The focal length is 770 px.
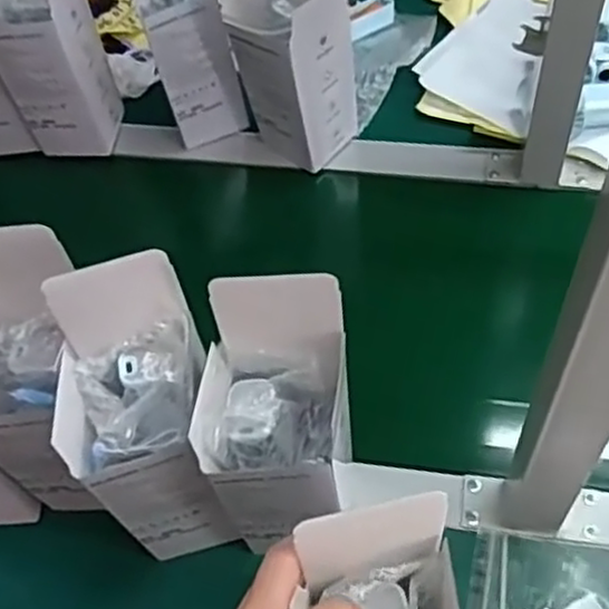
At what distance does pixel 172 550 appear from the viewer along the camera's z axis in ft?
1.817

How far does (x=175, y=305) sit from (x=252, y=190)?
467mm

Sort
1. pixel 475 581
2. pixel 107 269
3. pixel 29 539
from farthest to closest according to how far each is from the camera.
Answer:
pixel 29 539, pixel 475 581, pixel 107 269

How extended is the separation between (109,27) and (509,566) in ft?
2.505

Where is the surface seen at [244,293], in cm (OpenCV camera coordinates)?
(-3.1, -0.6, 40.1)

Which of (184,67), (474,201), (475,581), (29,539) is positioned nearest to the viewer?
(475,581)

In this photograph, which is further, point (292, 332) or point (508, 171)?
point (508, 171)

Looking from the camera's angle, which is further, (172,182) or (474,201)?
(474,201)

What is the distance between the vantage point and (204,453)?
431mm

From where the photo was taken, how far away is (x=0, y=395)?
495 mm

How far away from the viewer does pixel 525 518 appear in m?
0.555

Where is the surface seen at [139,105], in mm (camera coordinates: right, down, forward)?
(-180, -219, 850)

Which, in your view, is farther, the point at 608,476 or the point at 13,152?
the point at 13,152

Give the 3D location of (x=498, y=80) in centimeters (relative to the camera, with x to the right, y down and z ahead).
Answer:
(20.4, -23.6, 79.9)

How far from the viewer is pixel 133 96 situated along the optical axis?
0.849 meters

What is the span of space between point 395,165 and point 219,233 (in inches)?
10.10

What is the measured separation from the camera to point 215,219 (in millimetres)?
915

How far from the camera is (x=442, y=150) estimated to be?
768 mm

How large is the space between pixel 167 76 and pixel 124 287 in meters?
0.358

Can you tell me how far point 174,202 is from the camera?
897 mm

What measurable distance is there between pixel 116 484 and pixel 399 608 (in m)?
0.176

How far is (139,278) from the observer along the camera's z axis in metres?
0.429

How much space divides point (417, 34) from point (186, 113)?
27.9 cm
